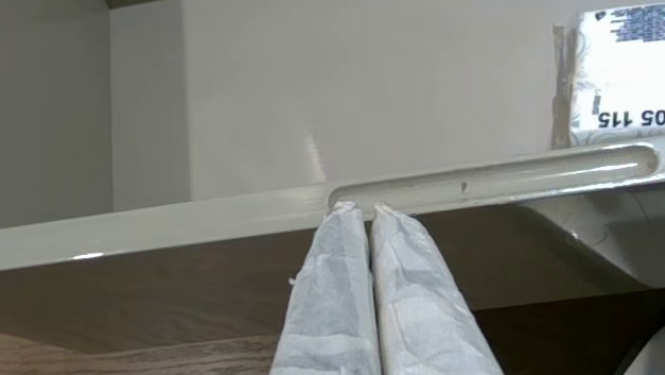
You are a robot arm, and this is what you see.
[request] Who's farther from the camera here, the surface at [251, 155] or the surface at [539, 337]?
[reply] The surface at [539, 337] is the more distant one.
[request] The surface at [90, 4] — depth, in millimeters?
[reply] Estimated at 558mm.
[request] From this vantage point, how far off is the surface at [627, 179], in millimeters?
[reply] I'd say 275mm.
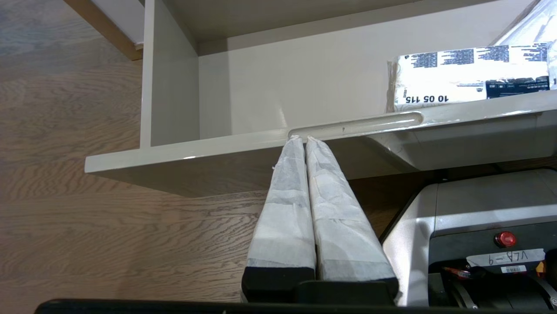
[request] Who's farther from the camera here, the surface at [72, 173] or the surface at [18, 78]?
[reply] The surface at [18, 78] is the more distant one.
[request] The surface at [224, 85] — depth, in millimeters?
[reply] Estimated at 553mm.
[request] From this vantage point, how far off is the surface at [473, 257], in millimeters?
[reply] I'd say 540mm.
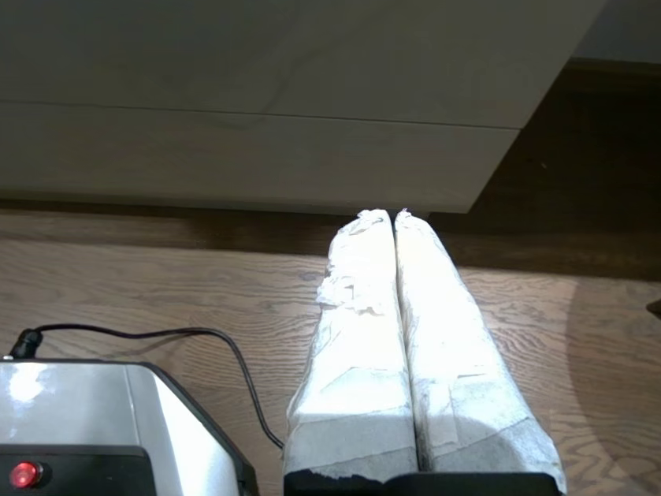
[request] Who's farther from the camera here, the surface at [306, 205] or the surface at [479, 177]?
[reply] The surface at [306, 205] is the more distant one.
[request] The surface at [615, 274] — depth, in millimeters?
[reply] Estimated at 909mm.
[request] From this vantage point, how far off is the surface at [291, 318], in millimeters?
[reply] I'd say 863mm.
